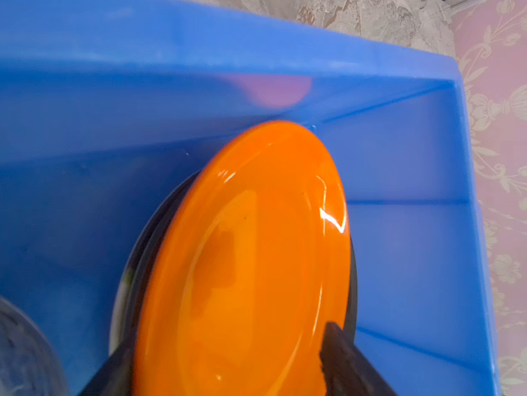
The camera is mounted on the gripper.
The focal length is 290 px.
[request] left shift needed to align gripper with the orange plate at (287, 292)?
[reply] no
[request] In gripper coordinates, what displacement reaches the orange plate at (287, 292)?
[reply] 24 millimeters to the right, 20 millimeters down, 36 millimeters forward
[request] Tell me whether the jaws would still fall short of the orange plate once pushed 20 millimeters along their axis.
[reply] yes
